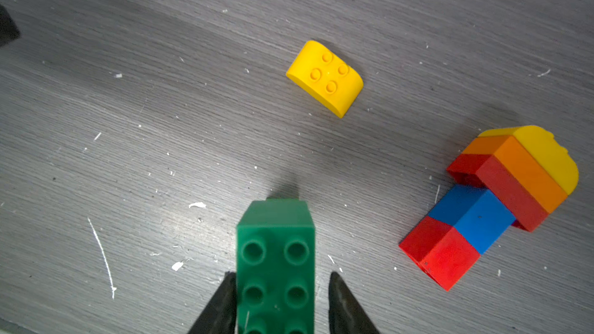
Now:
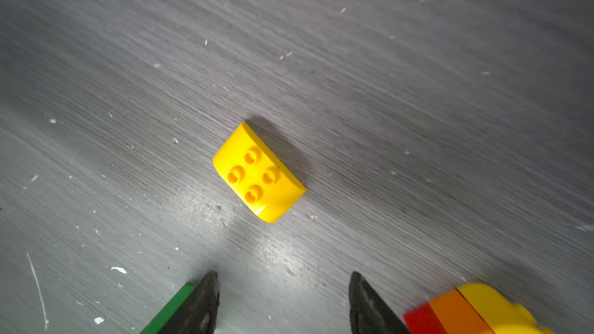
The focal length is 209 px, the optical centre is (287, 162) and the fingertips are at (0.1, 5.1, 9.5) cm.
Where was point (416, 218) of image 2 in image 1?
[441, 92]
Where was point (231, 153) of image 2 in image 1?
[307, 59]
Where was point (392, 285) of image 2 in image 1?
[434, 148]
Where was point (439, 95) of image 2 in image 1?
[440, 4]
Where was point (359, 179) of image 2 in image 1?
[398, 72]
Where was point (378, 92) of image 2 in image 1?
[401, 7]
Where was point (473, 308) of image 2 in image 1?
[493, 137]
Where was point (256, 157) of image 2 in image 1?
[330, 56]
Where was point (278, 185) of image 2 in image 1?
[349, 75]
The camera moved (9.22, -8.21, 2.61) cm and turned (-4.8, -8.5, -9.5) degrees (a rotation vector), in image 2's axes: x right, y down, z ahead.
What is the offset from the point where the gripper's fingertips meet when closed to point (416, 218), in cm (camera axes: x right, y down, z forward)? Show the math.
In image 1: (441, 92)
Lens distortion: small, but non-square pixels can throw off triangulation
Estimated depth: about 13.7 cm
Right of the camera: about 8.5 cm
Down from the camera: about 3.4 cm
From the fingertips = (right, down, depth) - fingertips = (8.5, 3.4, 13.7) - (0.1, 5.1, 9.5) = (8.4, -1.7, 4.2) cm
Between the fingers? no
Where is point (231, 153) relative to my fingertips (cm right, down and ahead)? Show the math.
In image 1: (307, 59)
Lens distortion: small
Corrected for the turn = (307, 59) rotated by (4.8, 8.5, 9.5) degrees = (360, 40)
Shift in x = 360 - 231 = 129 px
Pixels from centre = 360 - 287 = 73 px
Depth = (focal length * move right - pixels from centre * move ahead) / shift = (209 * 9.22 - 73 * 2.61) / 129 = (1926.98 - 190.53) / 129 = 1736.45 / 129 = 13.5 cm
Right of the camera = (x - centre x) * depth / focal length = (231 - 287) * 13.5 / 209 = -3.6 cm
Down from the camera = (y - centre y) * depth / focal length = (153 - 162) * 13.5 / 209 = -0.6 cm
From the fingertips = (right, down, depth) - fingertips = (-3.6, -0.6, 13.5) - (0.1, 5.1, 9.5) = (-3.7, -5.7, 4.0) cm
Between the fingers? no
